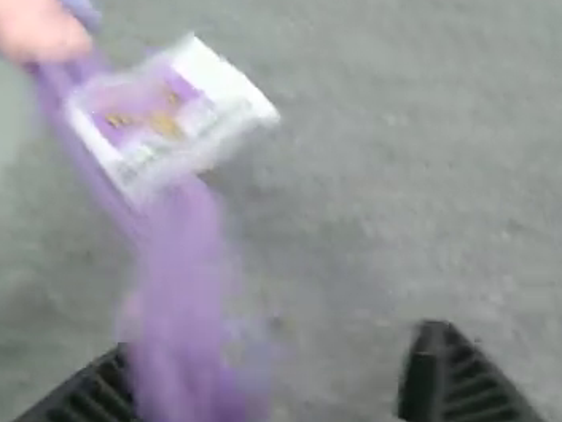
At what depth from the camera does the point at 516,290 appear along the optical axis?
379mm

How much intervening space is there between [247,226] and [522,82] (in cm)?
23.3

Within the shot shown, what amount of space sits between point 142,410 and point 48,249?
0.24 metres

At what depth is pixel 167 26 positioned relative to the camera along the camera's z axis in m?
0.43

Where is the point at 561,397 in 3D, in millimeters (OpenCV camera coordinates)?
(134, 89, 348)

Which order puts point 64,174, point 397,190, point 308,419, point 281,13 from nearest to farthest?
1. point 308,419
2. point 64,174
3. point 397,190
4. point 281,13

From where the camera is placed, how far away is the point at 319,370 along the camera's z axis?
0.33m

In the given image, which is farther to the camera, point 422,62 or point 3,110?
point 422,62

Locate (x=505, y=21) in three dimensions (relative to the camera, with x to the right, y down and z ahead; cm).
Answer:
(15.9, -13.4, 51.5)

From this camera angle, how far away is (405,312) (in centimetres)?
35.4

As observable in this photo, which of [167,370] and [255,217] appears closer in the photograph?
[167,370]

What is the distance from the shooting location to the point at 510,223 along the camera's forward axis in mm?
405

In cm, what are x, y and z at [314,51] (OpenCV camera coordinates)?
(2.1, -9.9, 44.8)

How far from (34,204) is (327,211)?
0.483ft

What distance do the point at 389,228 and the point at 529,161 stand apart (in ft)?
0.38

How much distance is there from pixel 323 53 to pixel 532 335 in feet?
0.68

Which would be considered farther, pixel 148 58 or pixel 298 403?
pixel 148 58

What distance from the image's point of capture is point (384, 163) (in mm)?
409

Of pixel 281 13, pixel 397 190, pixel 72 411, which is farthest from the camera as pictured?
pixel 281 13

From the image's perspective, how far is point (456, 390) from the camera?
10.7 centimetres

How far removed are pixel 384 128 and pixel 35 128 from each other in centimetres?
19.6

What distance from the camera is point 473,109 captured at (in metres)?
0.45

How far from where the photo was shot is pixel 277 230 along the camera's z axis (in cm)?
36.4
